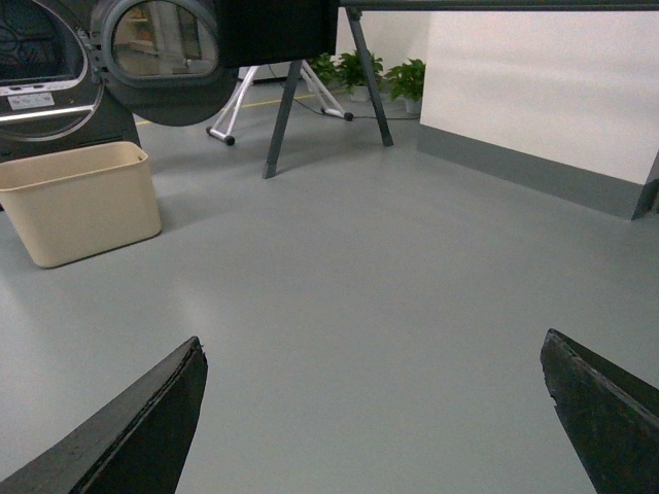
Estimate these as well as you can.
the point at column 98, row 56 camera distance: 1.34m
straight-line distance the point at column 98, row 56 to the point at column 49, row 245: 0.69m
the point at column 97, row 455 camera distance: 0.06m
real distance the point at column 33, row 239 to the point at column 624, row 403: 1.26m
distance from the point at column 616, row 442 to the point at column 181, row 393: 0.09m
